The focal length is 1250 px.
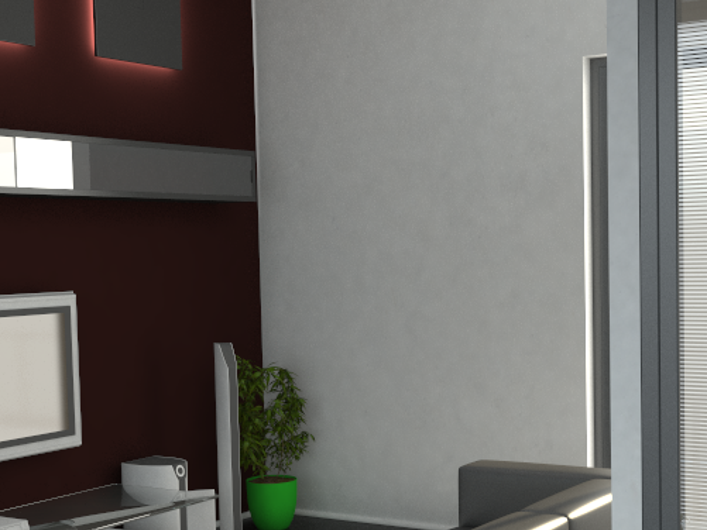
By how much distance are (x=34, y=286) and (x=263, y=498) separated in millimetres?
1913

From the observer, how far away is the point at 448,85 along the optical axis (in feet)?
23.9

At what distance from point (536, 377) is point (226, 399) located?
1.76 metres

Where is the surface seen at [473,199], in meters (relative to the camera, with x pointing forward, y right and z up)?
(7.20, 0.69, 0.38)

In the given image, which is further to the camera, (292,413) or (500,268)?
(292,413)

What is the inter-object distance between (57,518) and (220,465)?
1304 mm

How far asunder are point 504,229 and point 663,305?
5.23 meters

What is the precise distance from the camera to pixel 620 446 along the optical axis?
1.93 m

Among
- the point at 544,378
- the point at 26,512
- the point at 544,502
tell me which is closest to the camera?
the point at 544,502

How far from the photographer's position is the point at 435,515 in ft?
24.3

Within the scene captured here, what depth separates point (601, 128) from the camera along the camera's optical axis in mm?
6865

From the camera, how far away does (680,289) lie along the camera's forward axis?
1.87m

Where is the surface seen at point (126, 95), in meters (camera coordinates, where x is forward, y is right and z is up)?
(7.11, -1.26, 0.94)

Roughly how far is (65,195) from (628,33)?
15.7 ft

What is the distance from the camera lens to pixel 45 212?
6.60 meters

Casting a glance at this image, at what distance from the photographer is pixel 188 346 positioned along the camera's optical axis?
749 cm

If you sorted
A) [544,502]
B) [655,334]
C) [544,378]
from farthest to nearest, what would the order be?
[544,378], [544,502], [655,334]

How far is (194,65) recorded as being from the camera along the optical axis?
7588 mm

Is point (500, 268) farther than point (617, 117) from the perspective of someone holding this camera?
Yes

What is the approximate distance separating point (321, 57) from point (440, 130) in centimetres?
97

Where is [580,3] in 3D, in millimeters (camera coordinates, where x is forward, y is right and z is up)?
(6813, 1231, 1413)

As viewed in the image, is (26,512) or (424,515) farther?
(424,515)

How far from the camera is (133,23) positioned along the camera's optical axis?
7.09 meters
